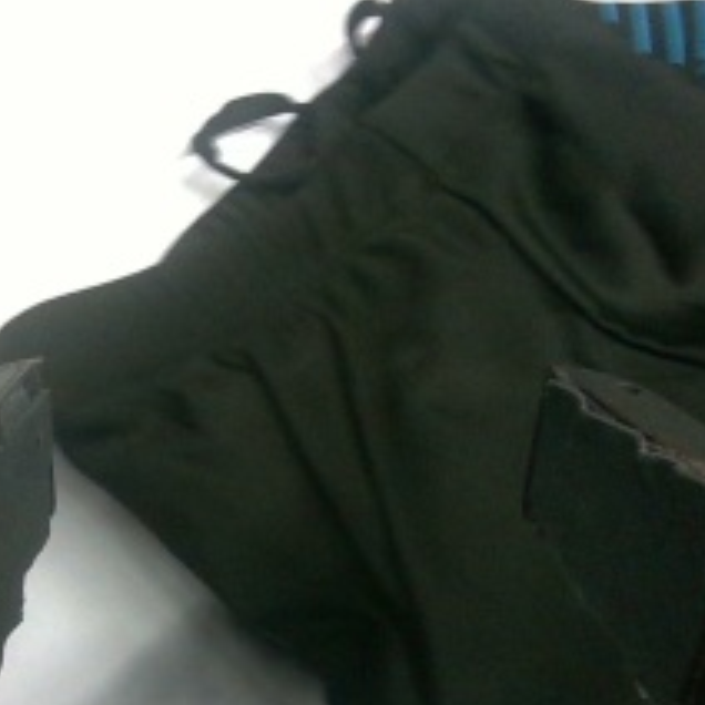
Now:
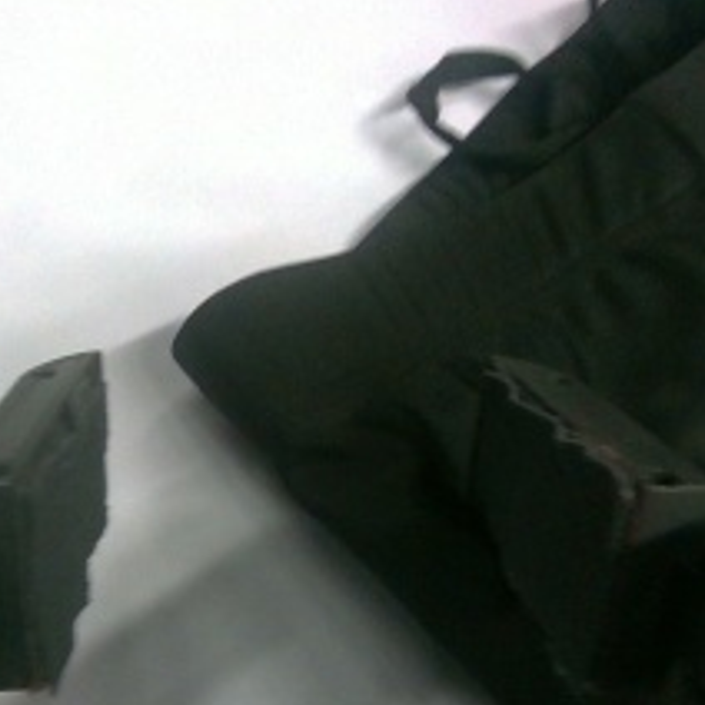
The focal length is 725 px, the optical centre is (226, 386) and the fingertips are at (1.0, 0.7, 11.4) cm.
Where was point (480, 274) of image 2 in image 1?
[251, 278]
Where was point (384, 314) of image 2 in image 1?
[169, 319]
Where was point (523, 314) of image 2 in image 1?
[287, 304]
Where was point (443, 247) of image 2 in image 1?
[222, 258]
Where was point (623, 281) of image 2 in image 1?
[369, 269]
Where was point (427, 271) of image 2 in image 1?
[206, 279]
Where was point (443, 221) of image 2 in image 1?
[223, 239]
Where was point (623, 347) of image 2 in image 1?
[372, 323]
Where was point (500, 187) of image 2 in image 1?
[271, 205]
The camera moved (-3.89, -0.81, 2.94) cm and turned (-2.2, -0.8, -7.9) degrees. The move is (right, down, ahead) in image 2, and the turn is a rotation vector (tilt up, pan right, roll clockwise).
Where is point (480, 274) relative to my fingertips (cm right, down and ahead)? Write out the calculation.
Same point in image 1: (251, 278)
Lens distortion: small
Corrected for the turn = (251, 278) rotated by (2.2, 0.8, 7.9) degrees = (278, 255)
Shift in x = 278 - 480 = -202 px
Pixels from centre = 278 - 226 = 52 px
Depth = (focal length × move right - pixels from centre × move ahead) / shift = (725 × (-3.89) - 52 × 2.94) / (-202) = (-2820.25 - 152.88) / (-202) = -2973.13 / (-202) = 14.7 cm
Right of the camera = (x - centre x) × depth / focal length = (480 - 226) × 14.7 / 725 = 5.2 cm
Down from the camera = (y - centre y) × depth / focal length = (274 - 386) × 14.7 / 725 = -2.3 cm
Offset = (right, down, depth) - fingertips = (5.2, -2.3, 14.7) - (1.0, 0.7, 11.4) = (4.2, -3.0, 3.3) cm
If I closed now, would that point be between the fingertips? no
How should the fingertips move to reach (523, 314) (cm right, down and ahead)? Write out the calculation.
Same point in image 1: (287, 304)
Lens distortion: small
Corrected for the turn = (287, 304) rotated by (2.2, 0.8, 7.9) degrees = (310, 286)
Shift in x = 310 - 523 = -213 px
Pixels from centre = 310 - 226 = 84 px
Depth = (focal length × move right - pixels from centre × move ahead) / shift = (725 × (-3.89) - 84 × 2.94) / (-213) = (-2820.25 - 246.96) / (-213) = -3067.21 / (-213) = 14.4 cm
Right of the camera = (x - centre x) × depth / focal length = (523 - 226) × 14.4 / 725 = 5.9 cm
Down from the camera = (y - centre y) × depth / focal length = (314 - 386) × 14.4 / 725 = -1.4 cm
Offset = (right, down, depth) - fingertips = (5.9, -1.4, 14.4) - (1.0, 0.7, 11.4) = (4.9, -2.1, 3.0) cm
If I closed now, would that point be between the fingertips? no
